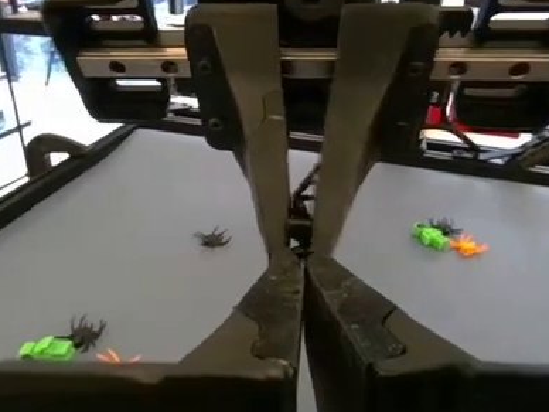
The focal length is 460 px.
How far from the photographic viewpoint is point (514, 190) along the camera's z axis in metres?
0.558

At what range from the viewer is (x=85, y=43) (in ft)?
0.524

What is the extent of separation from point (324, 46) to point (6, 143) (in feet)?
9.566

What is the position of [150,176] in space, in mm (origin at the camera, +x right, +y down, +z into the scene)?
(-146, -35, 532)

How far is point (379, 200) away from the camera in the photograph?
1.695 ft

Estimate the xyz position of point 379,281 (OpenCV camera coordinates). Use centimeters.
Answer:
(8.8, 6.3, 39.3)

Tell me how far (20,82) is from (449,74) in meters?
3.875

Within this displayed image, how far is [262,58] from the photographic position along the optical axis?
14.9 centimetres

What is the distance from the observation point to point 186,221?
0.453 metres

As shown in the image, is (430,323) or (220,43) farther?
(430,323)

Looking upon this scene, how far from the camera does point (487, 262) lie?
0.427m

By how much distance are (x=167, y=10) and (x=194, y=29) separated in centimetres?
342.9

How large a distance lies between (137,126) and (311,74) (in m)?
0.545

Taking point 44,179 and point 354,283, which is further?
point 44,179

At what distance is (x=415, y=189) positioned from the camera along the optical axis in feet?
1.795

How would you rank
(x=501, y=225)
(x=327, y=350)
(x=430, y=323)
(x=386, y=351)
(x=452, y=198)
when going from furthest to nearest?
(x=452, y=198) → (x=501, y=225) → (x=430, y=323) → (x=327, y=350) → (x=386, y=351)

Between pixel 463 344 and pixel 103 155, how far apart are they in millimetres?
451

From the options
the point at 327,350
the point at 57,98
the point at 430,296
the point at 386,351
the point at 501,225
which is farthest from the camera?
the point at 57,98

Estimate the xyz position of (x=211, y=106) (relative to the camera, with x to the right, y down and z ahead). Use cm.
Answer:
(-2.2, -3.5, 15.8)

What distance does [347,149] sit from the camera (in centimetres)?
14.4

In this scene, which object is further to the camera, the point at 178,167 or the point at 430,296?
the point at 178,167

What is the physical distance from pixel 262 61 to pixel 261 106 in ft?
0.049

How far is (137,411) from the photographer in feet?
0.115
